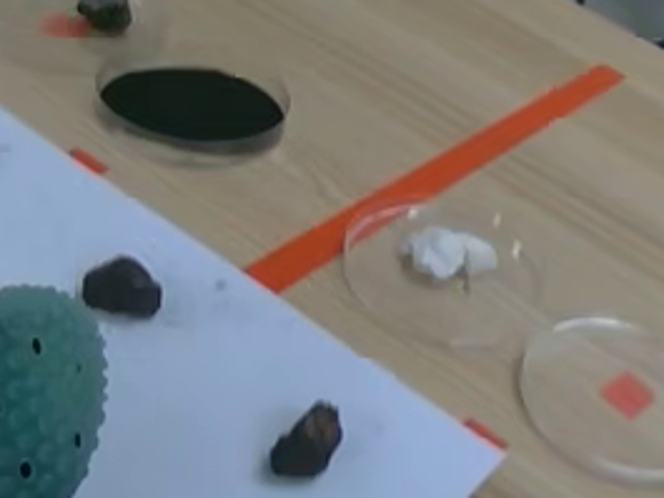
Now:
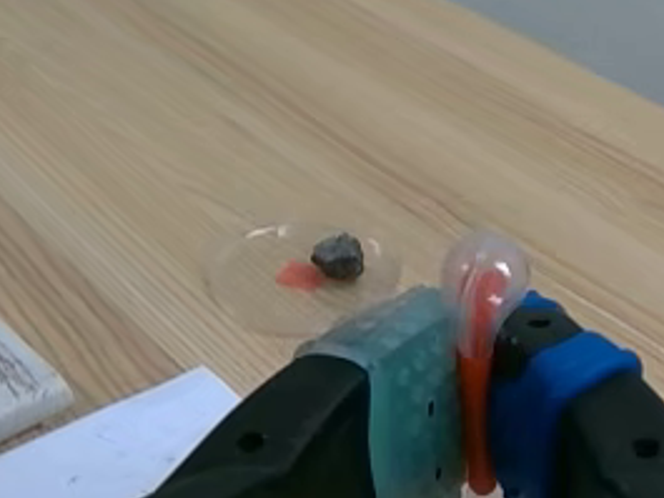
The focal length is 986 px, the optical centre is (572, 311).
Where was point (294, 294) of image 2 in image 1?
[60, 40]
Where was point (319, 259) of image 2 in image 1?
[86, 7]
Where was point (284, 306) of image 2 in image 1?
[50, 49]
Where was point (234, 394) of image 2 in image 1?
[9, 115]
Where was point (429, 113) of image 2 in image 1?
out of view
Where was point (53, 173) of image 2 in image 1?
out of view
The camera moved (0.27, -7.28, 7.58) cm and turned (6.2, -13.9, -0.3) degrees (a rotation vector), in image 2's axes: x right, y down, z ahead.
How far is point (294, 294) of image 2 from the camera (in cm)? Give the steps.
Match in image 1: (60, 40)
Lens distortion: too large to triangulate
Estimated depth ≈ 46.6 cm
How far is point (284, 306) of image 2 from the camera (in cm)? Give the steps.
Match in image 1: (50, 49)
Lens distortion: too large to triangulate
Estimated depth ≈ 45.6 cm
